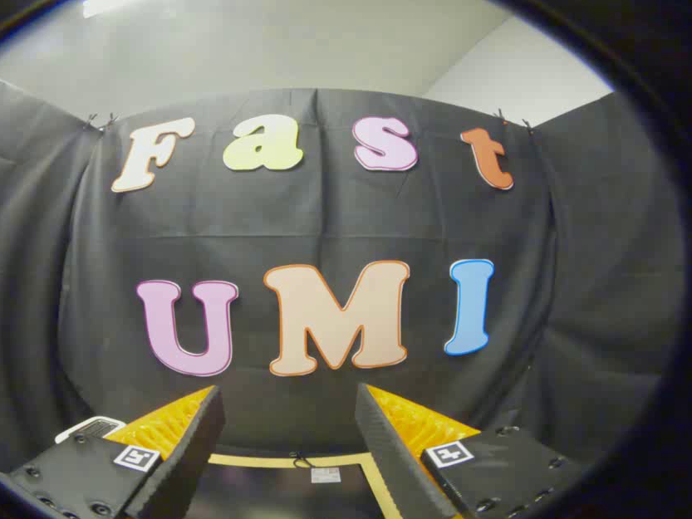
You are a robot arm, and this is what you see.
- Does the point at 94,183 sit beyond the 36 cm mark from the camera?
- yes
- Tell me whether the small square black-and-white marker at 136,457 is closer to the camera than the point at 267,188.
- yes
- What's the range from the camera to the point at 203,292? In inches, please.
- Somewhere near 23.3 in.
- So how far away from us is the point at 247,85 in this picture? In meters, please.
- Around 0.874 m.
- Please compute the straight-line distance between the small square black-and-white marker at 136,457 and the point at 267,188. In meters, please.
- It's about 0.717 m.
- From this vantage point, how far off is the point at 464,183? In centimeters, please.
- Approximately 78.7 cm.
